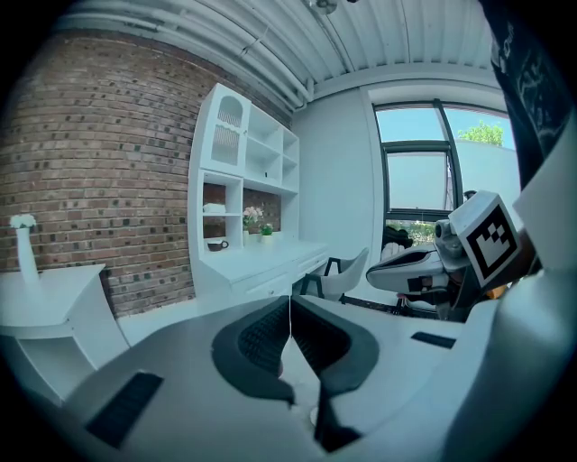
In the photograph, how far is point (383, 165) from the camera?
130.7 cm

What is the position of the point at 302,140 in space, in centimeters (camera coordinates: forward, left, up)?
(156.2, -17.2, 116.5)

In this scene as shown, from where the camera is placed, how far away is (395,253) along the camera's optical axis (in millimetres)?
1224

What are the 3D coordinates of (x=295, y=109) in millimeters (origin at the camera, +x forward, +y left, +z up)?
(1484, -83, 1640)

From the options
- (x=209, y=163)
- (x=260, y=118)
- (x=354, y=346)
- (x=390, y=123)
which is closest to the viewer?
(x=354, y=346)

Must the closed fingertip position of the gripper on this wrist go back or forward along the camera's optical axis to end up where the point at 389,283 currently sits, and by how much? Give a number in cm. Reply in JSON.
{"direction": "forward", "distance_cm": 3.6}

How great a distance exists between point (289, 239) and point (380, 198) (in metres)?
1.043

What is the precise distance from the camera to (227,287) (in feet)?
1.567

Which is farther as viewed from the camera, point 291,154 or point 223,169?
point 291,154

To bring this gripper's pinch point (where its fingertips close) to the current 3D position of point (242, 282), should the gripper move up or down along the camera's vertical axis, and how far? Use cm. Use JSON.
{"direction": "down", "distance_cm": 15.2}

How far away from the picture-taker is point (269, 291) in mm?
625

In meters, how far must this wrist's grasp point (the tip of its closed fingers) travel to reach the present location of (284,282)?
0.652

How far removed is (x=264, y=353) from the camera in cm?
7.0

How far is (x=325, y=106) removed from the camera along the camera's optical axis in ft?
4.474

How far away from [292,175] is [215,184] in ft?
2.570

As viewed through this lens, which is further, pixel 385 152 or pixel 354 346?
pixel 385 152

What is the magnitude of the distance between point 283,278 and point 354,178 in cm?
124.6

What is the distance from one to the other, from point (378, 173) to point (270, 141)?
1.131 metres

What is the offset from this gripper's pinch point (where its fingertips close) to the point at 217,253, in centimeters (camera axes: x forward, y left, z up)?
(67.4, 45.1, -8.6)

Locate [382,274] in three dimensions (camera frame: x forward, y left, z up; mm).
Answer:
(151, -120, -57)

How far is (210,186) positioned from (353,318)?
3.894 ft

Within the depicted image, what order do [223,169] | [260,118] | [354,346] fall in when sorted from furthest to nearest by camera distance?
[260,118], [223,169], [354,346]

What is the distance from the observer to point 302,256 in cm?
85.5

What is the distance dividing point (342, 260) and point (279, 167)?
39.91 inches

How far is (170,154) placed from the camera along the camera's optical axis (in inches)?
27.07

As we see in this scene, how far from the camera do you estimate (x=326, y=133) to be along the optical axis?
140.1 centimetres

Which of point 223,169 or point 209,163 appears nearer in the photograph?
point 209,163
